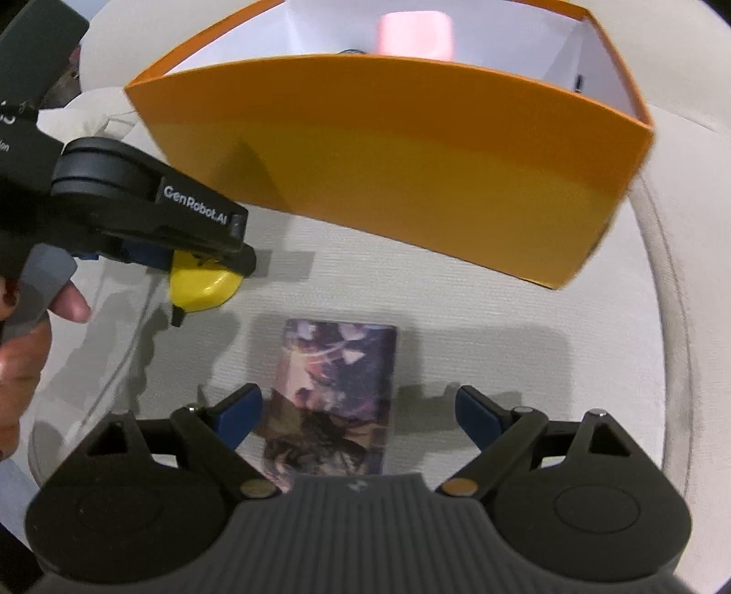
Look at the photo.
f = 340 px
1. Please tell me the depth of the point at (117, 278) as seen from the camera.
about 10.1 in
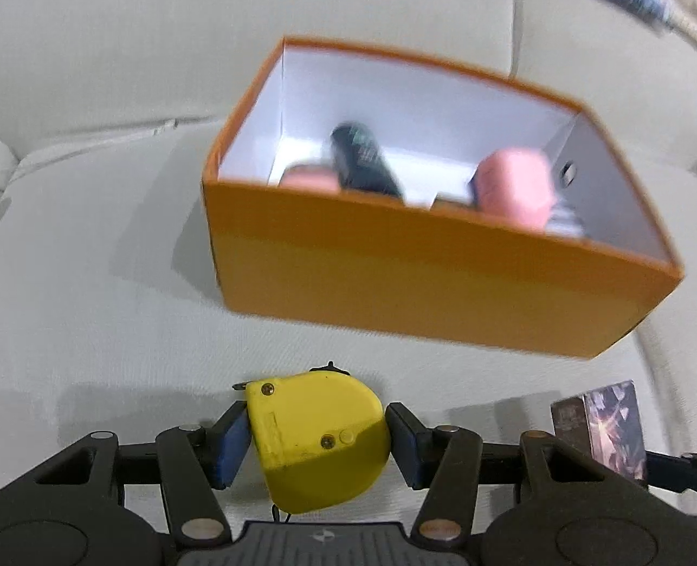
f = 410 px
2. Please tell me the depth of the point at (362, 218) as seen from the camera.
about 7.5 in
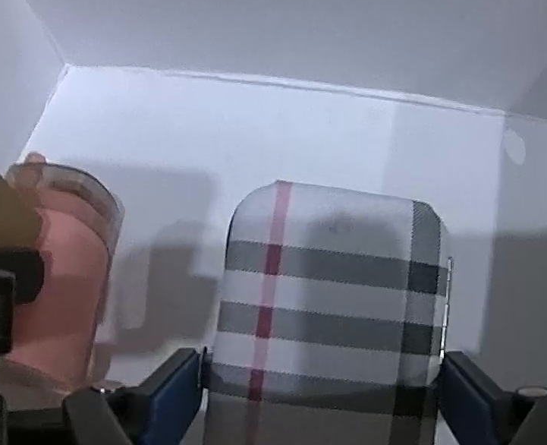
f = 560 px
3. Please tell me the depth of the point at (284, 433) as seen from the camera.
about 4.8 in
